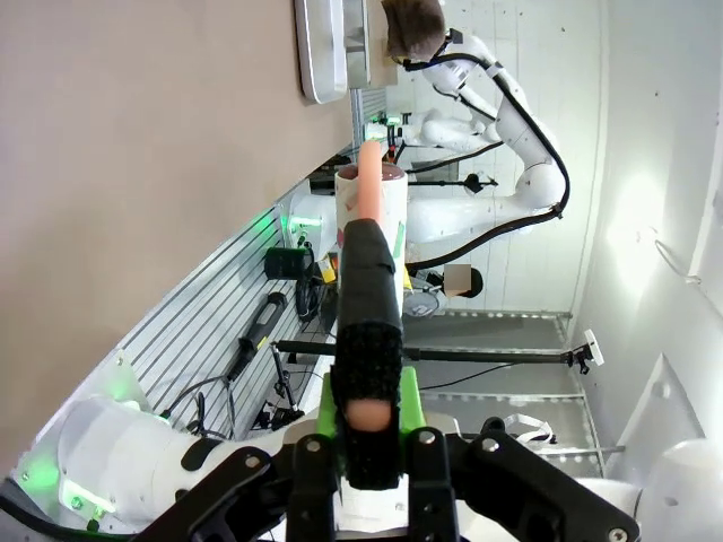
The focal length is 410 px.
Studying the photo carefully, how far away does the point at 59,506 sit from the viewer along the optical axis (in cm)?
32.6

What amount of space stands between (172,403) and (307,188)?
28.16 inches

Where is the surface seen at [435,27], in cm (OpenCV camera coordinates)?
(12.6, -50.5, 66.1)

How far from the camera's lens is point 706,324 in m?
1.797

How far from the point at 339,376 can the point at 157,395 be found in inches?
21.97

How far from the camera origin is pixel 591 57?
3086mm

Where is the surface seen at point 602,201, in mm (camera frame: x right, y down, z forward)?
(2332, -905, 3562)

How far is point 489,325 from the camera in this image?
4385 millimetres

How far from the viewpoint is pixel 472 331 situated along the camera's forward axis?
4318 millimetres

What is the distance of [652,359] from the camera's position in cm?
242.4

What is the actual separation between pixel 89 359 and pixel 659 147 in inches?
132.19

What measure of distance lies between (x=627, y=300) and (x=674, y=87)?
1770 mm

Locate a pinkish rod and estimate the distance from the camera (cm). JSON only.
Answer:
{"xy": [368, 188], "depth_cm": 18.9}

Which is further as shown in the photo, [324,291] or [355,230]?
[324,291]

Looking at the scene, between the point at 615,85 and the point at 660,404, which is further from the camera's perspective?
the point at 615,85

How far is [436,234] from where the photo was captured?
0.966 meters

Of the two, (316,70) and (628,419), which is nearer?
(316,70)

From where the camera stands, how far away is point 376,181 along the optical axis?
19.2 centimetres
